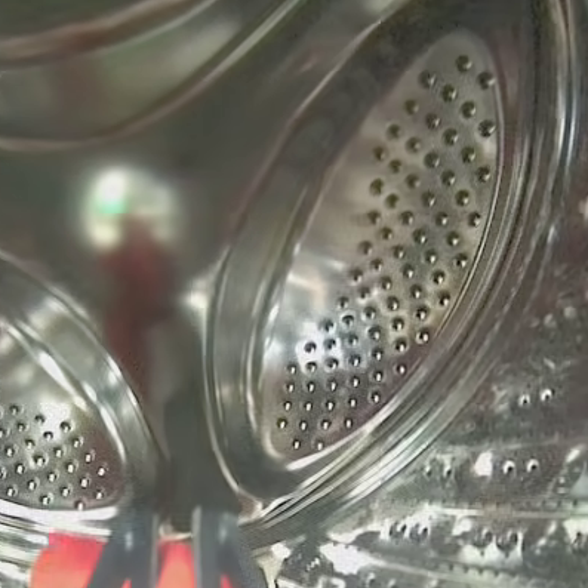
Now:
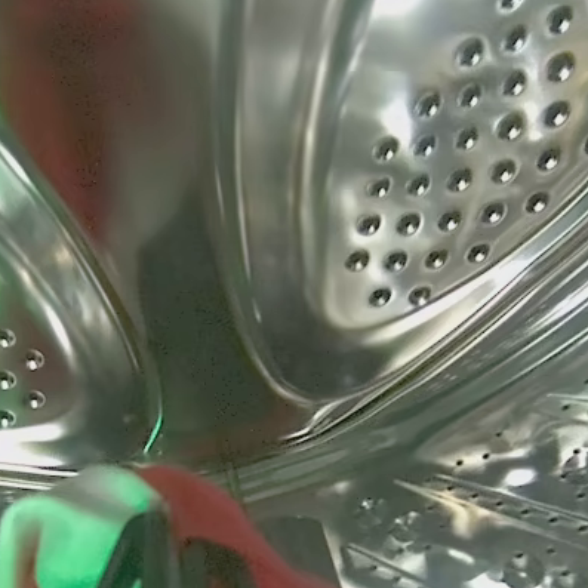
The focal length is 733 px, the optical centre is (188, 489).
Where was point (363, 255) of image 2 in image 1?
[285, 419]
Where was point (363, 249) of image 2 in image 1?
[284, 416]
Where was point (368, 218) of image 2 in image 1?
[285, 400]
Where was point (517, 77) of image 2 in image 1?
[356, 331]
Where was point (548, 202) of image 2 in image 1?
[382, 392]
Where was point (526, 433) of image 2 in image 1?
[375, 520]
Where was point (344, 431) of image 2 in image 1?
[278, 522]
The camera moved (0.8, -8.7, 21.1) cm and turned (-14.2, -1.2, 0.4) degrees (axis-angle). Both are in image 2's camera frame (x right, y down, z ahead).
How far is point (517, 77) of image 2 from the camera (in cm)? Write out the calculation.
Match in image 1: (356, 331)
Lens distortion: too large to triangulate
Depth ≈ 26.3 cm
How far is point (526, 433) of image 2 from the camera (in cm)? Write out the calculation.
Match in image 1: (375, 520)
Lens distortion: small
Corrected for the turn = (375, 520) rotated by (14.2, 1.2, -0.4) degrees = (395, 334)
Parallax in x = 395 - 526 = -131 px
Pixels from centre = 395 - 188 = 207 px
Depth = (focal length * move right - pixels from centre * move ahead) / parallax = (733 * 0.8 - 207 * 21.1) / (-131) = (586.4 - 4367.7) / (-131) = -3781.3 / (-131) = 28.9 cm
